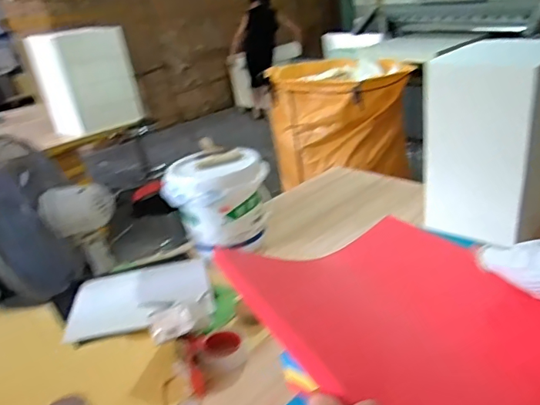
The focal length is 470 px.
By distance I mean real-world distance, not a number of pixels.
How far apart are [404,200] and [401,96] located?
1.214 meters

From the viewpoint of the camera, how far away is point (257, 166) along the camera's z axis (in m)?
1.330

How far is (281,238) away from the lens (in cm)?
143.3

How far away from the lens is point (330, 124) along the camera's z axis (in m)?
2.308

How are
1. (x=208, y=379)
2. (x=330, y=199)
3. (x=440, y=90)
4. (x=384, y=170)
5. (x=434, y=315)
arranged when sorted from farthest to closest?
(x=384, y=170) > (x=330, y=199) > (x=440, y=90) > (x=208, y=379) > (x=434, y=315)

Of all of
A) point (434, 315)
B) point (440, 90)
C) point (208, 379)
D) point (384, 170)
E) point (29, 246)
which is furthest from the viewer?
point (384, 170)

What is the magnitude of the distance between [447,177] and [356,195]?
0.463 m

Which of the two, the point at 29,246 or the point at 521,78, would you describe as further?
the point at 29,246

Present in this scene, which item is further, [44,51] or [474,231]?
[44,51]

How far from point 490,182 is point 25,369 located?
1.089 meters

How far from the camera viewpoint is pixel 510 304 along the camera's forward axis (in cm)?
41.6

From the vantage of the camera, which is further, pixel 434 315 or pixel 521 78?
pixel 521 78

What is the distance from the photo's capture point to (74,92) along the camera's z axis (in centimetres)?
257.5

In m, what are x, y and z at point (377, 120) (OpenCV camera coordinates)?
(0.523, -0.392, 2.229)

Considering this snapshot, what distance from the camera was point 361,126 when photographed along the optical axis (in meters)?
2.244

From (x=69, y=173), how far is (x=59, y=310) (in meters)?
1.437

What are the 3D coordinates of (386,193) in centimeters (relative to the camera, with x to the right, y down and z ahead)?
(41.8, -3.5, 162.7)

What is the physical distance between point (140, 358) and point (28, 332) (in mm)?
238

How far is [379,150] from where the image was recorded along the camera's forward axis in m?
2.281

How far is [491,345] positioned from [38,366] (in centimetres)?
92.2

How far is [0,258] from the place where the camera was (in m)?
1.230

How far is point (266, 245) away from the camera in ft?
4.613

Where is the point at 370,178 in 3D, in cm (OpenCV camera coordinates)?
(36.7, -8.7, 165.4)
